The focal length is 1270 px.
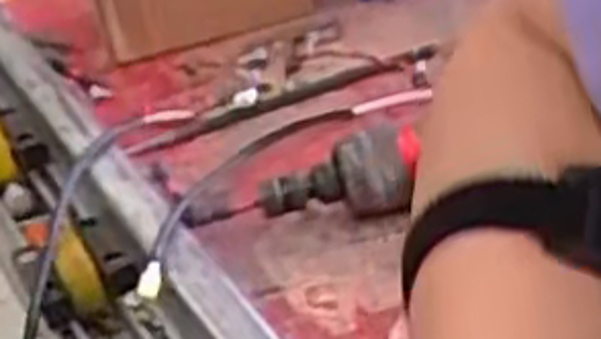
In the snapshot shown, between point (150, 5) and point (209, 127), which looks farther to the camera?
point (150, 5)

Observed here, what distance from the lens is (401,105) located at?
2.307 ft

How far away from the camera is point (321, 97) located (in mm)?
729

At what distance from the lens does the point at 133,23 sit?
2.712 ft

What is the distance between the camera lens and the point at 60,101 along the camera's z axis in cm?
78.8

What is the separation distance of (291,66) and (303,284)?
205 millimetres

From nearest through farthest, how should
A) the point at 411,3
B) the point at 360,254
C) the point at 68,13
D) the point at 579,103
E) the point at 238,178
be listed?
the point at 579,103
the point at 360,254
the point at 238,178
the point at 411,3
the point at 68,13

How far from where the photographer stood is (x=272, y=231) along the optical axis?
0.64 meters

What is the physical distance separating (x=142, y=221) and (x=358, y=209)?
118 millimetres

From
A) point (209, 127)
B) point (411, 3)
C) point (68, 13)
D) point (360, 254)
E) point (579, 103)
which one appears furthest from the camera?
point (68, 13)

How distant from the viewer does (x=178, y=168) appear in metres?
0.71

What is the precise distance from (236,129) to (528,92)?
0.32 metres

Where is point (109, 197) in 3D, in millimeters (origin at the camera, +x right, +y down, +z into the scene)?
(-102, 15, 688)

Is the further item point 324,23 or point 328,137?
point 324,23

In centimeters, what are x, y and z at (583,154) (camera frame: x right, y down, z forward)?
(9.8, -0.5, 43.4)

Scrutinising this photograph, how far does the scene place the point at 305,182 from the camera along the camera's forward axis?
0.62 m

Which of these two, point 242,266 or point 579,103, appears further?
point 242,266

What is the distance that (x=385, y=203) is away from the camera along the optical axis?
0.62 metres

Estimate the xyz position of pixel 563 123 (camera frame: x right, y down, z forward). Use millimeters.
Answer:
(88, -15, 424)

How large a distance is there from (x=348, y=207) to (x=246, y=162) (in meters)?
0.08

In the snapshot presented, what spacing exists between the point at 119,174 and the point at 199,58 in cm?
13.5

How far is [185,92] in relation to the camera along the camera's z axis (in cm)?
77.3

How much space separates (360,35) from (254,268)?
214 mm
